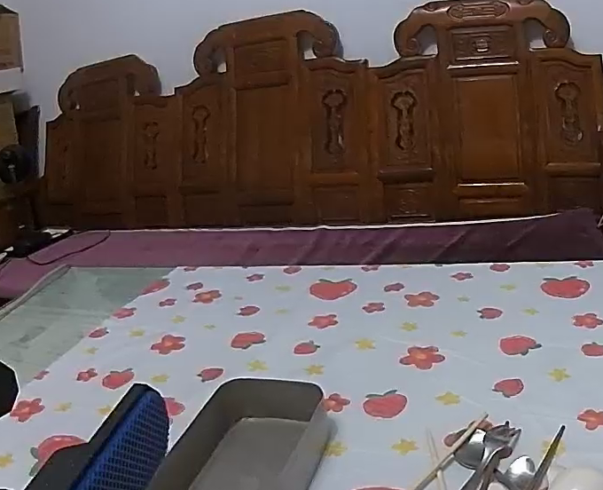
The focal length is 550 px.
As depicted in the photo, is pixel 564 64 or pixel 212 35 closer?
pixel 564 64

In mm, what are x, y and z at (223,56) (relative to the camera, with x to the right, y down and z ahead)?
(-278, -634, 1774)

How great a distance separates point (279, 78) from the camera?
170.6cm

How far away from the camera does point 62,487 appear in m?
0.08

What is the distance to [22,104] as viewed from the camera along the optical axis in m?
2.23

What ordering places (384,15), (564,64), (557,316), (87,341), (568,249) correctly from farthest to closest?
1. (384,15)
2. (564,64)
3. (568,249)
4. (87,341)
5. (557,316)

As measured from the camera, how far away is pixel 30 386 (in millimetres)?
741

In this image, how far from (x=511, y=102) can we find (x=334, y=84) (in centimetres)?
54.1

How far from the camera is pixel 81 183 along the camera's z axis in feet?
6.80

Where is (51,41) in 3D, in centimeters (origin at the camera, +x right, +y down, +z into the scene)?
(-110.6, -85.5, 207.1)

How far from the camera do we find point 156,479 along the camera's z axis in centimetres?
45.7

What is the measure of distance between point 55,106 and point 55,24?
0.36m

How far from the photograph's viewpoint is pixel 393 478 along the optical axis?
18.83 inches

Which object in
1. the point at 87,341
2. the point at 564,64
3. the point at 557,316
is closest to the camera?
the point at 557,316

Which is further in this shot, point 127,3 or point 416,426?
point 127,3

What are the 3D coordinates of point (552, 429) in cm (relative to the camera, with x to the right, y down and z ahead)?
(24.9, 19.0, 49.1)

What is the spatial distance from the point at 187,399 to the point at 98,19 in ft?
5.95

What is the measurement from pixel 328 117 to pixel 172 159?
1.960ft

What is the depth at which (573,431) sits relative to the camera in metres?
0.48

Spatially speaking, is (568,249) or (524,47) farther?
(524,47)

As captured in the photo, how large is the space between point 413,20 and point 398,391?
1248 millimetres

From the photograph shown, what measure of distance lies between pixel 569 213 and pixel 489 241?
28.7 centimetres

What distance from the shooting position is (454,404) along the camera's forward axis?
0.57 meters
